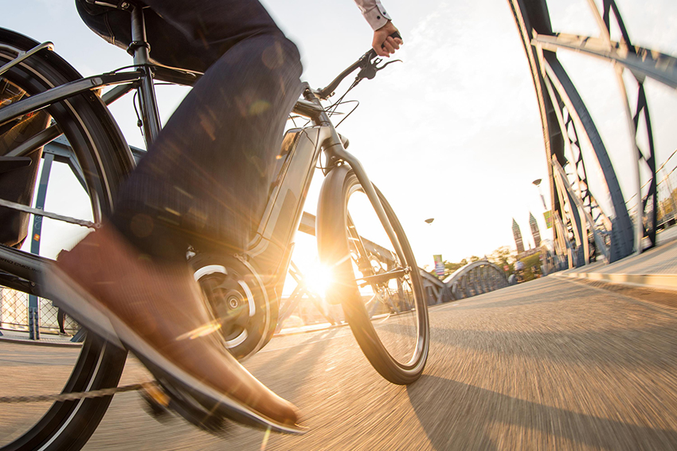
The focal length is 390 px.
> Compared to 10 inches, is the trouser leg at (x=214, y=154) wider? Write 1 for yes and 0 for no.
0
> how long is the bicycle tire at (x=349, y=285)
Report lengths in inches. No need to be exact. Digits only.
26
